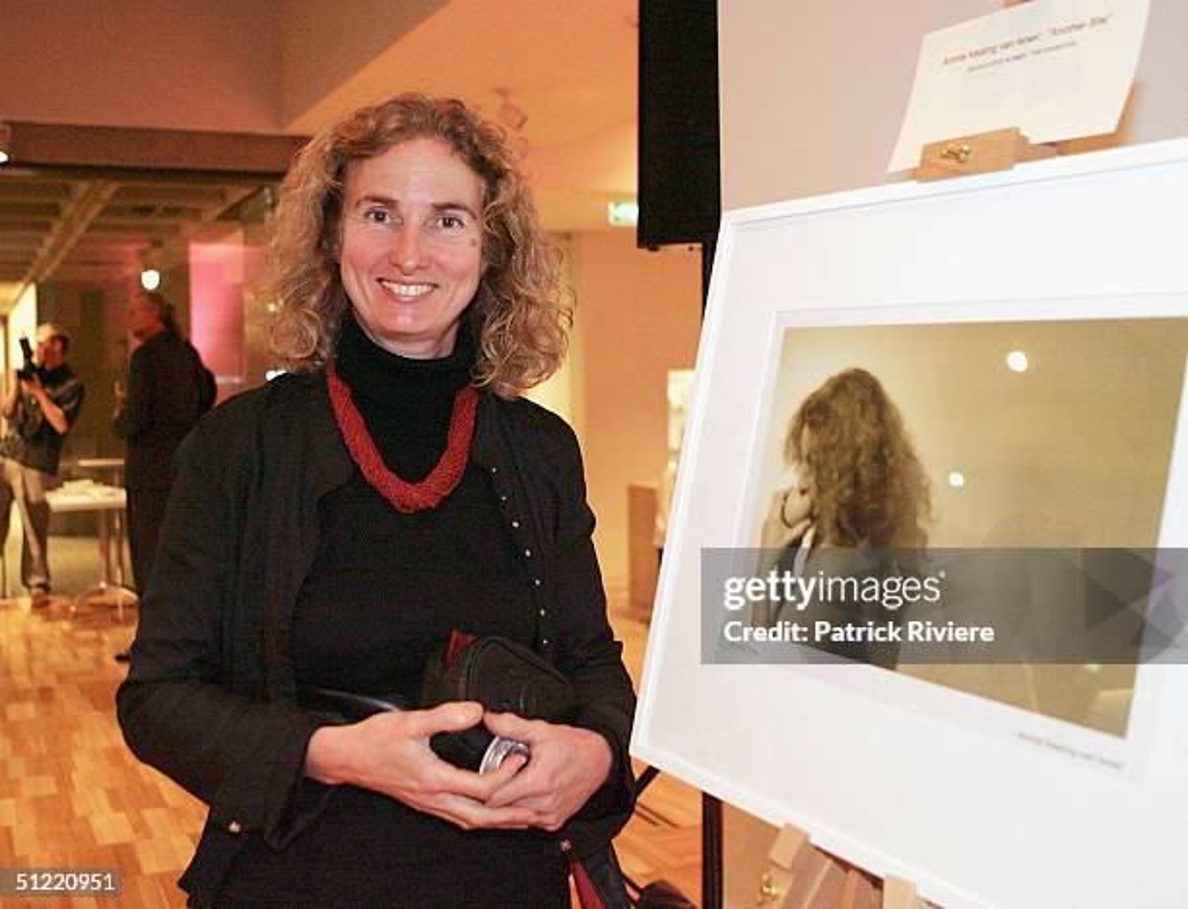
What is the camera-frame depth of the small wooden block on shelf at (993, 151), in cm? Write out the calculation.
Opposite edges: (913, 172), (1056, 144)
Physical size across the line of sight ≈ 11.5 cm
Size in the image = √((1056 - 913)² + (172 - 144)²) = 146 px
Focal length ≈ 1310 px
Distance from the camera = focal length × physical size / size in the image = 1310 × 11.5 / 146 = 103.2 cm
